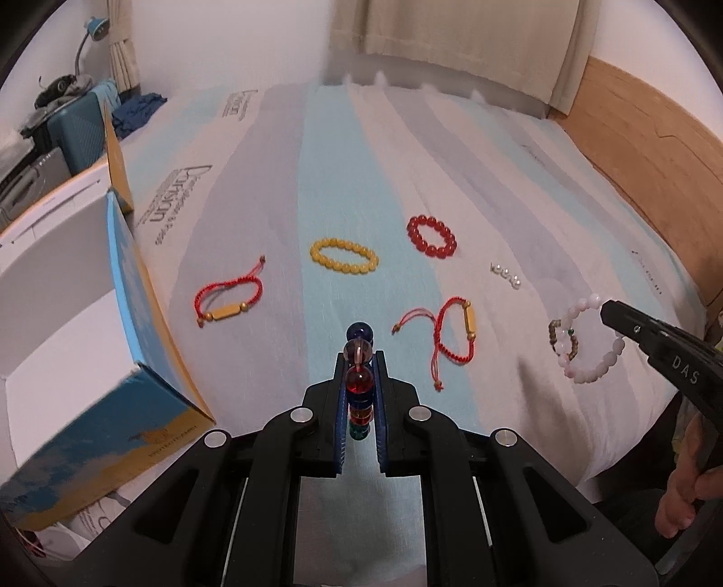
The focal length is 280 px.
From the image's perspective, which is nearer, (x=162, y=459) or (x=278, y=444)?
(x=278, y=444)

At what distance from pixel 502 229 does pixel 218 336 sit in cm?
43.0

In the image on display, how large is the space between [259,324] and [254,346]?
2.3 cm

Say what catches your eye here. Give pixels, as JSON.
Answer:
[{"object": "multicoloured glass-bead bracelet", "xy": [359, 356]}]

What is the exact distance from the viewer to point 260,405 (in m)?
0.21

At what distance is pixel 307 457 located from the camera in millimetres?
64

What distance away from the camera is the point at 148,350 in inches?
4.78

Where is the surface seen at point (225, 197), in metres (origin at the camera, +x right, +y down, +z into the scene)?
(-0.215, -0.160, 0.388)

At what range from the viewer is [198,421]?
0.17 m

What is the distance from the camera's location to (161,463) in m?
0.16

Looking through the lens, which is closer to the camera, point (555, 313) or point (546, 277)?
point (555, 313)

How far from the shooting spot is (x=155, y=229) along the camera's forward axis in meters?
0.33

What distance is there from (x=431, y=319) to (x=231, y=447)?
0.24 meters

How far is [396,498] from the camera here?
17.5 cm

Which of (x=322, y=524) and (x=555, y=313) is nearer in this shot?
(x=322, y=524)

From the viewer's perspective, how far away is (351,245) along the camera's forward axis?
0.33 m

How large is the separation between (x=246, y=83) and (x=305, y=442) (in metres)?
1.27

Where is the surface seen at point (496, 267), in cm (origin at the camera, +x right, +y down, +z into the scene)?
(18.3, -3.9, 33.9)
